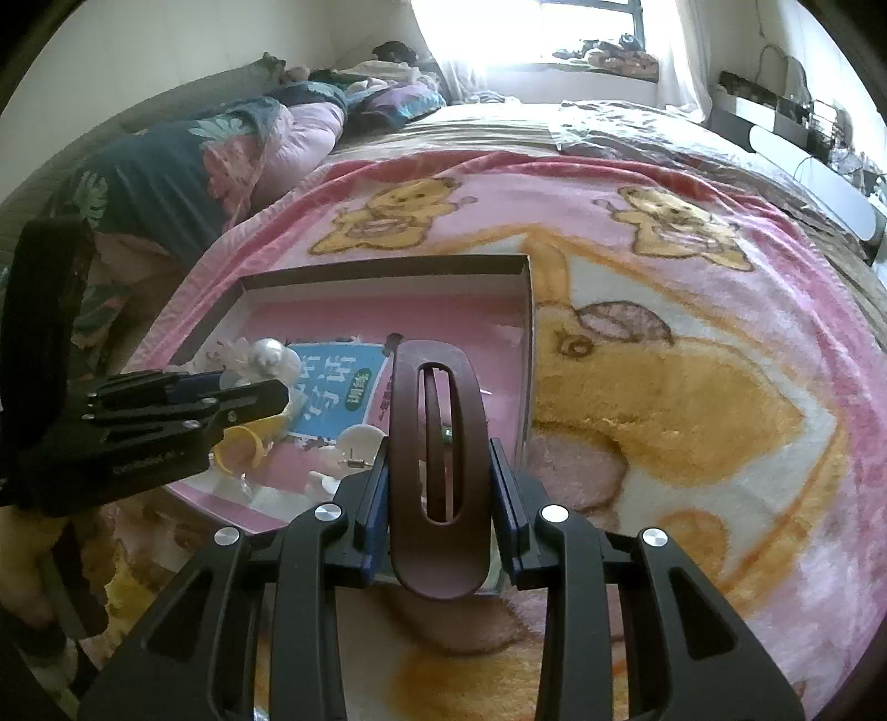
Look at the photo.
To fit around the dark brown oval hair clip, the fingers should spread 30 mm.
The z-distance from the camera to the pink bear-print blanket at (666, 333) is 220 mm.
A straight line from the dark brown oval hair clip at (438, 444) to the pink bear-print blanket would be 212 mm long.
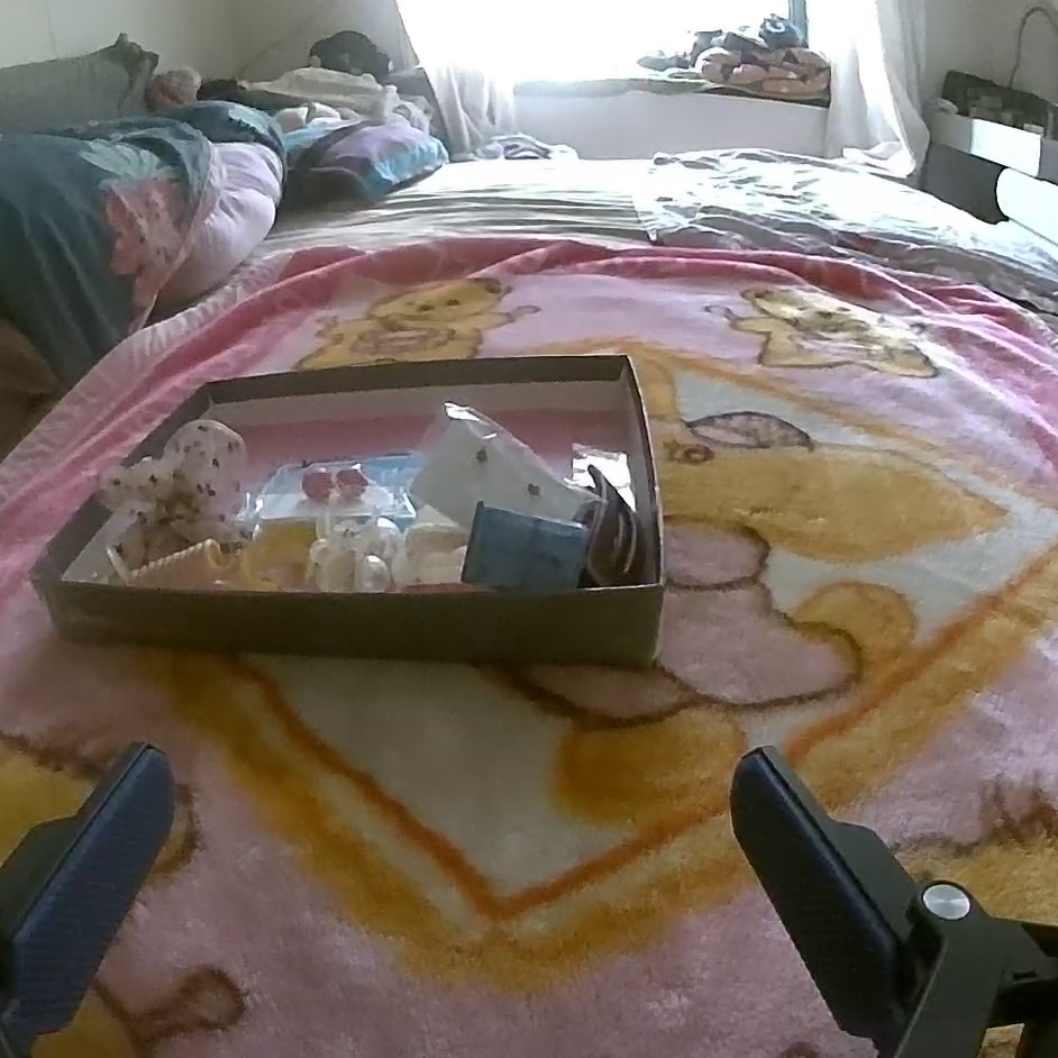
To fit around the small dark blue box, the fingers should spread 28 mm.
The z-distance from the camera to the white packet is 279 mm.
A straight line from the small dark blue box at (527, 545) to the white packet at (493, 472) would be 40 mm long.
